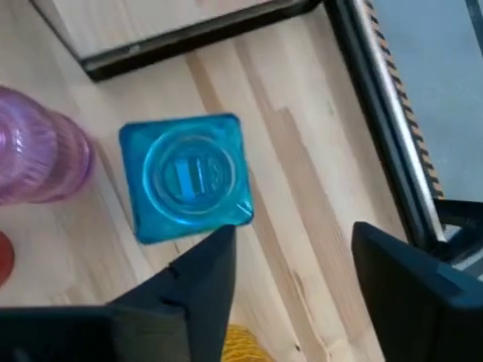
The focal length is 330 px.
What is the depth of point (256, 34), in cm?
28.5
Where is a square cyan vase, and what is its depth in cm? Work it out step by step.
Pixel: (183, 156)
Endpoints: (177, 120), (196, 233)
Size in pixels = sqrt((196 - 177)^2 + (233 - 120)^2) = 115 px
Real size ≈ 6.1 cm
Distance = focal length * real size / size in pixels = 330 * 6.1 / 115 = 17.5 cm
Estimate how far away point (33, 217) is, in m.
0.236
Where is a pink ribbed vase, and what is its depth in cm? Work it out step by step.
Pixel: (15, 156)
Endpoints: (15, 91), (15, 202)
Size in pixels = 202 - 91 = 111 px
Real size ≈ 5.4 cm
Distance = focal length * real size / size in pixels = 330 * 5.4 / 111 = 16.1 cm
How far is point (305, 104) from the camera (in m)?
0.298
